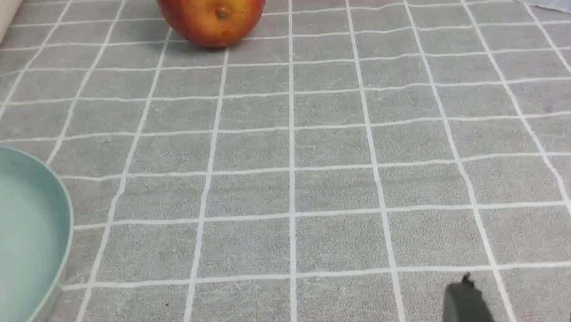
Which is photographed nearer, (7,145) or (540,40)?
(7,145)

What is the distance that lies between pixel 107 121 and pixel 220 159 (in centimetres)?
9.0

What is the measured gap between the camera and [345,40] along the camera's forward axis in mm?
439

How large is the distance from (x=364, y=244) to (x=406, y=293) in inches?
1.37

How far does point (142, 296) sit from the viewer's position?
26.6 centimetres

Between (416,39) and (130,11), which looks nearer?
(416,39)

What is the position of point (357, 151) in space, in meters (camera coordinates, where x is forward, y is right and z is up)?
(0.337, 0.043, 0.006)

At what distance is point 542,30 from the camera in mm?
431

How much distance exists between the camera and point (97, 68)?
429 millimetres

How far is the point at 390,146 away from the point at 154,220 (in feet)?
0.473

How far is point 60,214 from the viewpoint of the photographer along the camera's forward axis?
0.302m

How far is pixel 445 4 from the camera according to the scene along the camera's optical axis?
47.4 centimetres

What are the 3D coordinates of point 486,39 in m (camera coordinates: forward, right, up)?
(0.426, 0.151, 0.091)

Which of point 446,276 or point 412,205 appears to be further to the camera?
point 412,205

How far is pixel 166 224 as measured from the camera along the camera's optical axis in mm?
301

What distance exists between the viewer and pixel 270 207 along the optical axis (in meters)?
0.306

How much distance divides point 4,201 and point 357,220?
19.4 centimetres

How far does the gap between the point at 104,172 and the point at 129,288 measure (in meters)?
0.092

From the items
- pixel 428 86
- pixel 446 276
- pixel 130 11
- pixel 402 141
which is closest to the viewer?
pixel 446 276

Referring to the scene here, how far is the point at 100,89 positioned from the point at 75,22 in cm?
11.3

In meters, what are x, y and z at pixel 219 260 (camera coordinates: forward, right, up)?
(0.280, -0.033, -0.049)

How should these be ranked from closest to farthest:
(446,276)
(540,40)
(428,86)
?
(446,276) < (428,86) < (540,40)

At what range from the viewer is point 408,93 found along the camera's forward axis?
0.380m
